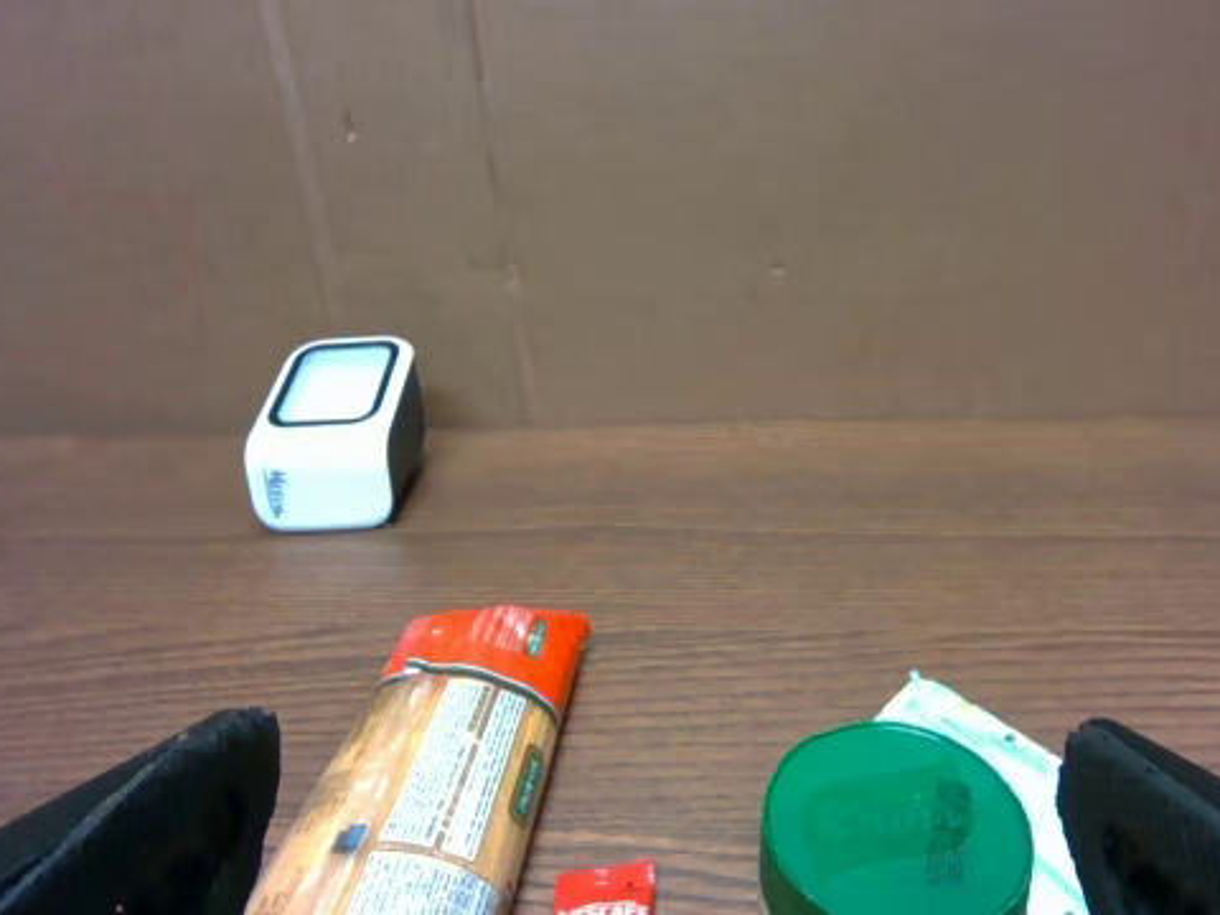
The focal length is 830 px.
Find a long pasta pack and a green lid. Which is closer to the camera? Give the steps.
Long pasta pack: at (407, 842), depth ≈ 26.1 cm
Green lid: at (893, 817), depth ≈ 19.8 cm
Depths: 19.8 < 26.1
Answer: green lid
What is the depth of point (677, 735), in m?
0.34
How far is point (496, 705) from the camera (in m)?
0.32
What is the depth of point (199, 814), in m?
0.08
